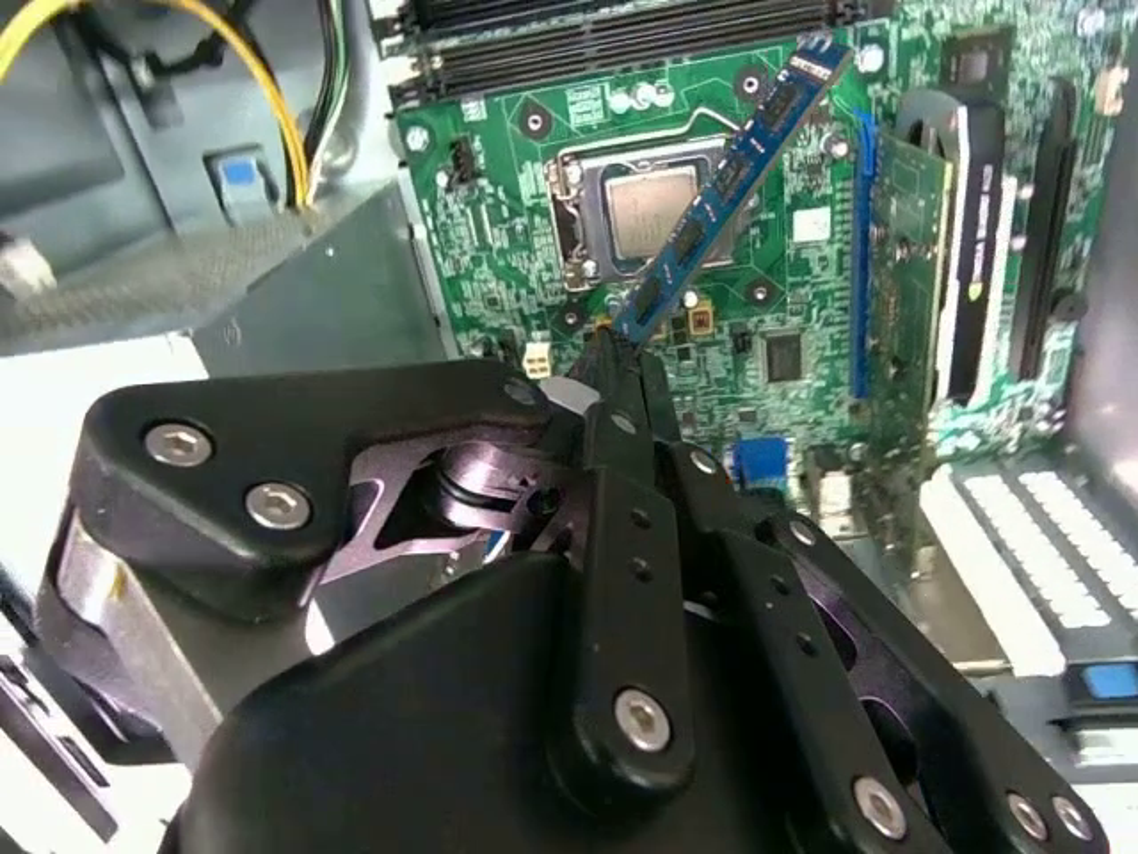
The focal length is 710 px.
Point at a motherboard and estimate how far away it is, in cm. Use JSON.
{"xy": [891, 303], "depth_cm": 23.2}
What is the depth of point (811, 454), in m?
0.304
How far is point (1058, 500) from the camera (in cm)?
27.4
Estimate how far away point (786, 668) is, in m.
0.081
